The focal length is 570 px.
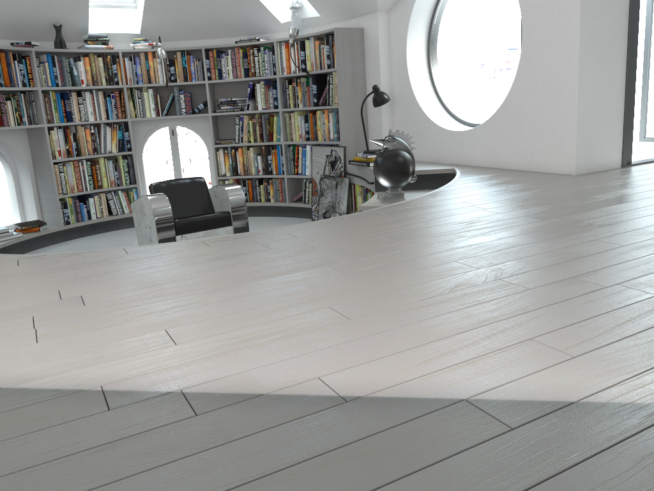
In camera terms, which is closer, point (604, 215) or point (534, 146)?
point (604, 215)

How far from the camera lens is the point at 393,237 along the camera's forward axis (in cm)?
257

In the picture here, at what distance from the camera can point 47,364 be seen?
4.80 ft

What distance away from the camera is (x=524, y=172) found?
4384 millimetres

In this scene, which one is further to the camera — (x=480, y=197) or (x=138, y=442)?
(x=480, y=197)

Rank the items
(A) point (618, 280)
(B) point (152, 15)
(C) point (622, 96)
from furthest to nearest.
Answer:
(B) point (152, 15)
(C) point (622, 96)
(A) point (618, 280)

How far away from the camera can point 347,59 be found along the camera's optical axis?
5.86m

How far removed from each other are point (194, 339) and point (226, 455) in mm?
572

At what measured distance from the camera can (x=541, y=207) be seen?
3025 millimetres

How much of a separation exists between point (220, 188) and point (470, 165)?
2.24 metres

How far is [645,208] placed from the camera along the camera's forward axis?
2.83m

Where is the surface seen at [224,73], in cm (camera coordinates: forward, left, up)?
(669, 121, 182)

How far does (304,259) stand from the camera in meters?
2.30

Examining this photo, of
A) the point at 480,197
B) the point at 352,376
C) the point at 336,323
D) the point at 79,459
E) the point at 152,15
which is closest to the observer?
the point at 79,459

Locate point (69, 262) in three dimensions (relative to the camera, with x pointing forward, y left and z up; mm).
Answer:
(2497, 1137, -150)

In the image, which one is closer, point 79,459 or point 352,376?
point 79,459

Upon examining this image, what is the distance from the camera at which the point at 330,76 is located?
5.98 metres

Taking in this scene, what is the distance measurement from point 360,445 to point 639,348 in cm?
76

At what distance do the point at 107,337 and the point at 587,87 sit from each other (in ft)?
12.0

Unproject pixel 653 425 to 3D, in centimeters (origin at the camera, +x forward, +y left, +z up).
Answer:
(104, -60, -36)

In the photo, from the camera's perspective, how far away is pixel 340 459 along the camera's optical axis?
993 mm

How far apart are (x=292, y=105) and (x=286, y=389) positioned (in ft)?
18.2

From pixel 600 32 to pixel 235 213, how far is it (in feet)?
10.3
